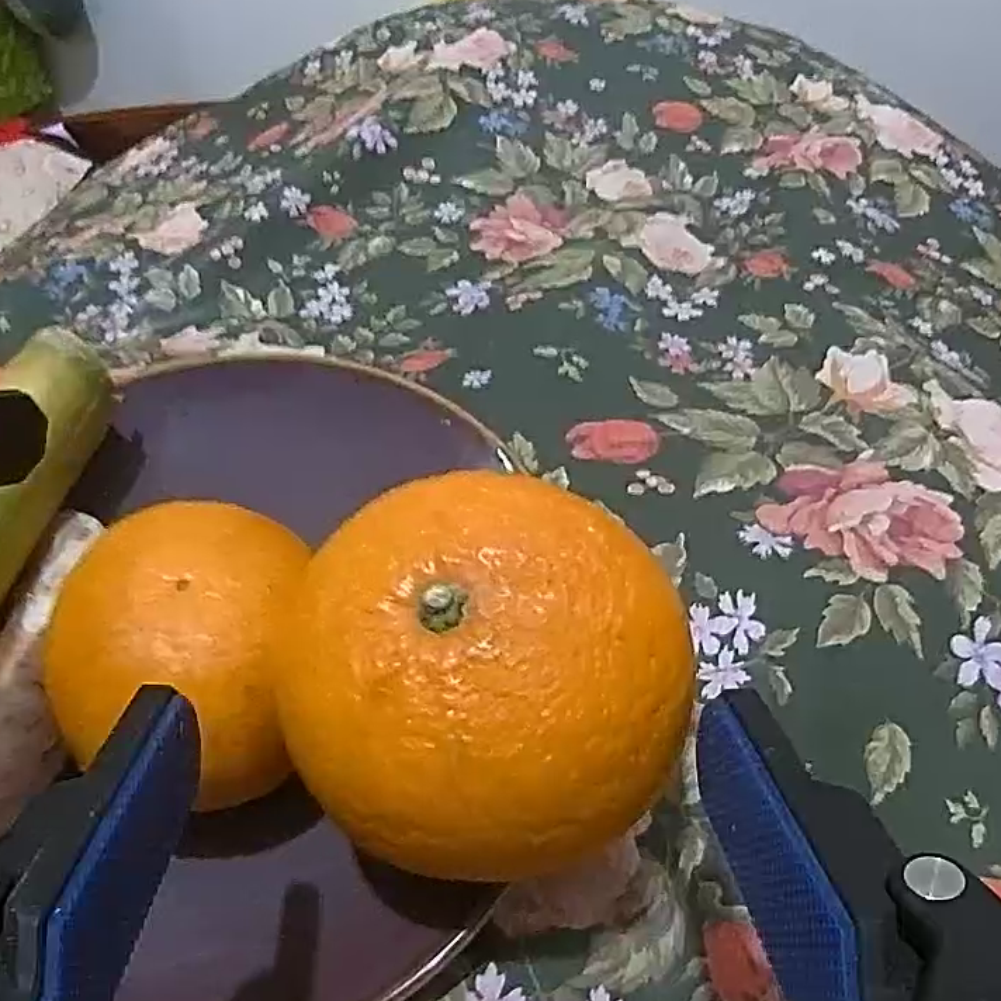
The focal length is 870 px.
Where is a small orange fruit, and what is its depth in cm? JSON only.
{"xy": [487, 658], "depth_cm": 11.6}
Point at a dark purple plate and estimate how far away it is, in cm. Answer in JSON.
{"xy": [276, 944], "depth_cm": 14.8}
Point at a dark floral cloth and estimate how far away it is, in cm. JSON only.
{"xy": [721, 290], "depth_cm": 33.1}
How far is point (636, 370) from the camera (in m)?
0.288
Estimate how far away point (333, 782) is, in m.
0.121
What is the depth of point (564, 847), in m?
0.118
